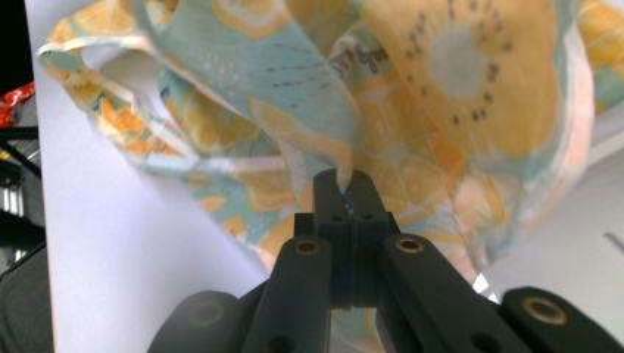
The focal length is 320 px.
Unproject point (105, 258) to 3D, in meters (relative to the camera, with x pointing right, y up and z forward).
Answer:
(-0.126, -0.050, 0.194)

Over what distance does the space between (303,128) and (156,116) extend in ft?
0.483

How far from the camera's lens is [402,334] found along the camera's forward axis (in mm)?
65

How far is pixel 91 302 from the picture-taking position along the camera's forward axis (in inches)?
7.29

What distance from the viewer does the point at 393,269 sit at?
6.6 cm

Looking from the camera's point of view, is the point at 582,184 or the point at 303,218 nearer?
the point at 303,218

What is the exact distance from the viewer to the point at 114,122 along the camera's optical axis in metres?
0.216

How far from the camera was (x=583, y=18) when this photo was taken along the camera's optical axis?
142mm

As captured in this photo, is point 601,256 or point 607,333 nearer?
point 607,333

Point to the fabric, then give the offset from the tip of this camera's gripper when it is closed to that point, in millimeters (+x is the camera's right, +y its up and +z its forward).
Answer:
(309, 96), offset (-9, 31, -13)

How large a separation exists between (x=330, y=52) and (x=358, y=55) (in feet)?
0.035

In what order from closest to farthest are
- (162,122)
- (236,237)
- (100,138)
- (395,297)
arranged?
(395,297), (236,237), (162,122), (100,138)

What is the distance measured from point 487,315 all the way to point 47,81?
0.369m

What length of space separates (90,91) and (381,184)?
213 millimetres

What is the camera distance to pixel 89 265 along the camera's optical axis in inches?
7.70

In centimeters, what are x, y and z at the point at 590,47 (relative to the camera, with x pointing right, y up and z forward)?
(12.1, 5.5, 13.7)

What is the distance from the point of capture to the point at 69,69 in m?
0.213

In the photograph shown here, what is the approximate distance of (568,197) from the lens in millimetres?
132
